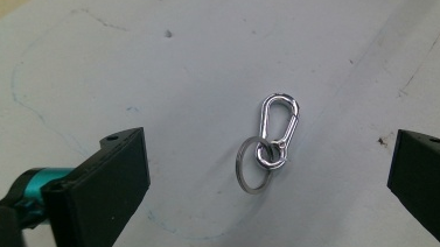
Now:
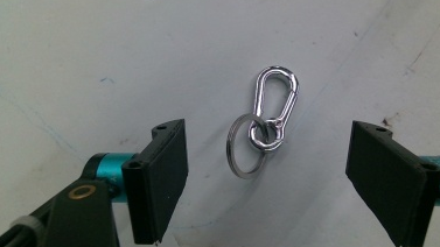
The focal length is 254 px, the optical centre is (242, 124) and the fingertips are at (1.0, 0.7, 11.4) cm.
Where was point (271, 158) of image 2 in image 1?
[276, 175]
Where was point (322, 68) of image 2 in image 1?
[321, 93]
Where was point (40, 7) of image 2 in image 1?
[77, 49]
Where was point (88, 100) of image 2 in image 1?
[116, 127]
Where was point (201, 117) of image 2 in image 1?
[212, 139]
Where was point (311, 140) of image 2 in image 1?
[312, 159]
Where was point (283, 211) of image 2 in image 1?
[288, 224]
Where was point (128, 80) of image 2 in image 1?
[150, 109]
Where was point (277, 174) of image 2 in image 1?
[281, 190]
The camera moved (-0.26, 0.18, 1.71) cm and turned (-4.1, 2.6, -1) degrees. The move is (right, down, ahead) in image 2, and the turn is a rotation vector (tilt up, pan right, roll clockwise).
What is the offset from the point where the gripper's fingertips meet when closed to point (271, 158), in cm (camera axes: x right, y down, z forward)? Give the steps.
In image 1: (276, 175)
Lens distortion: small
Corrected for the turn = (276, 175) rotated by (4.1, -2.6, 1) degrees = (263, 157)
Disparity in x = 263 - 271 = -8 px, too small to triangulate
Depth by eye ≈ 13.0 cm
Right of the camera = (x - centre x) × depth / focal length = (271 - 242) × 13.0 / 254 = 1.5 cm
Down from the camera = (y - centre y) × depth / focal length = (158 - 124) × 13.0 / 254 = 1.7 cm
From the fingertips = (right, down, depth) - fingertips = (1.5, 1.7, 13.0) - (1.0, 0.7, 11.4) = (0.5, 1.0, 1.6) cm
Between the fingers? maybe
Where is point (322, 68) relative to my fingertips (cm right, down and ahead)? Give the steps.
In image 1: (321, 93)
Lens distortion: small
Corrected for the turn = (321, 93) rotated by (4.1, -2.6, 1) degrees = (310, 76)
Disparity in x = 310 - 322 = -12 px
Pixels from centre = 310 - 242 = 68 px
Depth = (focal length × move right - pixels from centre × move ahead) / disparity = (254 × (-0.26) - 68 × 1.71) / (-12) = (-66.04 - 116.28) / (-12) = -182.32 / (-12) = 15.2 cm
Right of the camera = (x - centre x) × depth / focal length = (322 - 242) × 15.2 / 254 = 4.8 cm
Down from the camera = (y - centre y) × depth / focal length = (68 - 124) × 15.2 / 254 = -3.4 cm
From the fingertips = (right, down, depth) - fingertips = (4.8, -3.4, 15.2) - (1.0, 0.7, 11.4) = (3.8, -4.1, 3.8) cm
Between the fingers? no
